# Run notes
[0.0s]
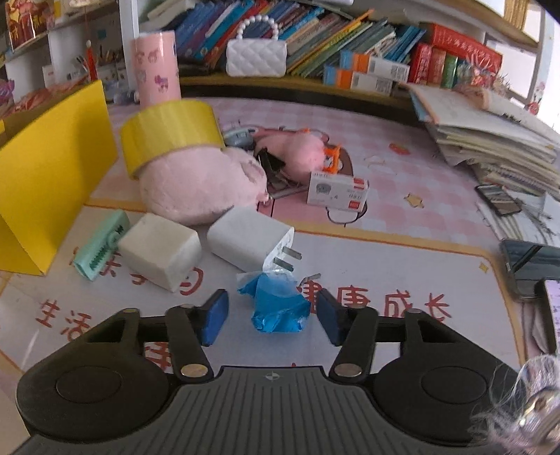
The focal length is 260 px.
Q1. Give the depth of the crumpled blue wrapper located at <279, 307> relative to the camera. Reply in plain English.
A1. The depth is 12.6 centimetres.

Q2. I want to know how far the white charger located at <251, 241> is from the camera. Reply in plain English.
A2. It's 18.2 centimetres away.

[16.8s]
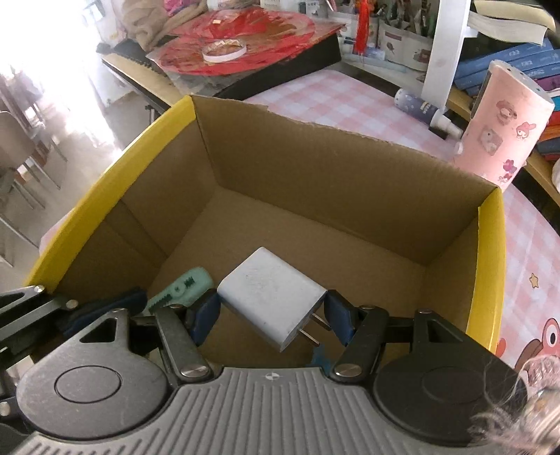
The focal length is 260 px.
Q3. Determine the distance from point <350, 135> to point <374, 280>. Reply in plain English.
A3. About 12.8 centimetres, straight-line.

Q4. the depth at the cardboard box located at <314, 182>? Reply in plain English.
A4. The cardboard box located at <314, 182> sits about 19.9 centimetres away.

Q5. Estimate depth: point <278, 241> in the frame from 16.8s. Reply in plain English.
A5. 24.3 centimetres from the camera.

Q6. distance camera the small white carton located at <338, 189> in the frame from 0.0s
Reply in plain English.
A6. Roughly 23.4 centimetres from the viewpoint.

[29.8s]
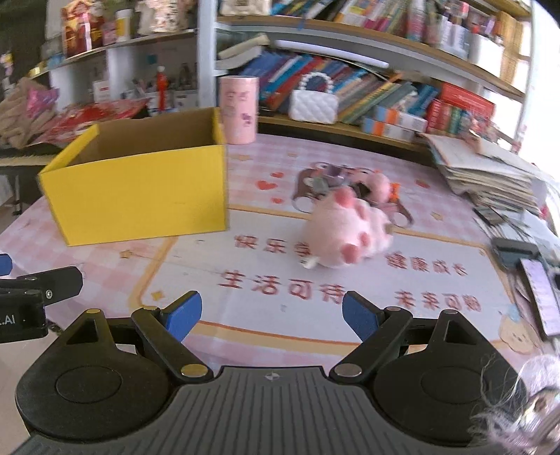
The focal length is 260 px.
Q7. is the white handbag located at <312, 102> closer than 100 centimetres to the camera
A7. yes

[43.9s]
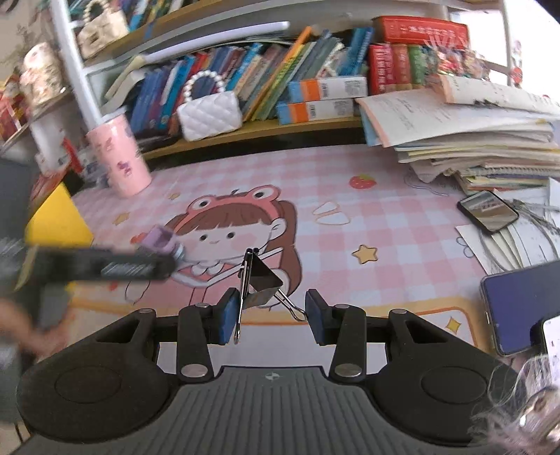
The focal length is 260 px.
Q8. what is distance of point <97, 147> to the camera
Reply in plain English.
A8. It's about 40.8 centimetres away.

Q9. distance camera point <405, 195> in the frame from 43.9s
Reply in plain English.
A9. 30.3 centimetres, roughly.

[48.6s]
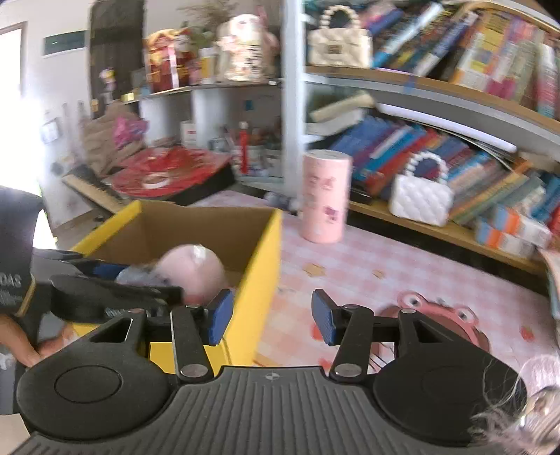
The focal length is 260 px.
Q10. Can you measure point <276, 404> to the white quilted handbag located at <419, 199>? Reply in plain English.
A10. The distance is about 51.4 centimetres.

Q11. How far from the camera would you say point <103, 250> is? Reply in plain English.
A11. I'd estimate 31.6 centimetres.

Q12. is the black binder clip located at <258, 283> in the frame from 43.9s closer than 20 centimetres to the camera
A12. yes

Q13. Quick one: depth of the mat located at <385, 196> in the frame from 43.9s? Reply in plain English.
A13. Depth: 31.0 centimetres.

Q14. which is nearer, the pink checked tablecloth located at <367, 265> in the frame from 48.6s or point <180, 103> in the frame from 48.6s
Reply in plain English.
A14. That would be the pink checked tablecloth located at <367, 265> in the frame from 48.6s.

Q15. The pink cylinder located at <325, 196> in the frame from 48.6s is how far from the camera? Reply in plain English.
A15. About 44.1 centimetres from the camera.

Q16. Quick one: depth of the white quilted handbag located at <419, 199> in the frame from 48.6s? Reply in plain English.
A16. 45.6 centimetres.

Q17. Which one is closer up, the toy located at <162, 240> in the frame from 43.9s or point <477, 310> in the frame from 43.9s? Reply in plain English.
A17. Should be point <477, 310> in the frame from 43.9s.

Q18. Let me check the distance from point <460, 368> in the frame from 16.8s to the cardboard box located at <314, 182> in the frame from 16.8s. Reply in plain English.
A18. Straight line: 16.9 centimetres.

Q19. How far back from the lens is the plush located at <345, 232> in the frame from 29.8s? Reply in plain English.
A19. It's roughly 25.9 centimetres from the lens.

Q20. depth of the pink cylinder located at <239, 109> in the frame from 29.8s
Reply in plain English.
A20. Around 54.0 centimetres.

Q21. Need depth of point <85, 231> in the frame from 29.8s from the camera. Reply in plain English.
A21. It's 28.3 centimetres away.

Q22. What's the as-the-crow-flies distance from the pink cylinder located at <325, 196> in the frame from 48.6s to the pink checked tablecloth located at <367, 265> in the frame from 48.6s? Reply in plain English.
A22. Approximately 14.1 centimetres.

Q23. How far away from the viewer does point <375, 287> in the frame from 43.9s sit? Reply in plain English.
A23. That's 21.5 centimetres.

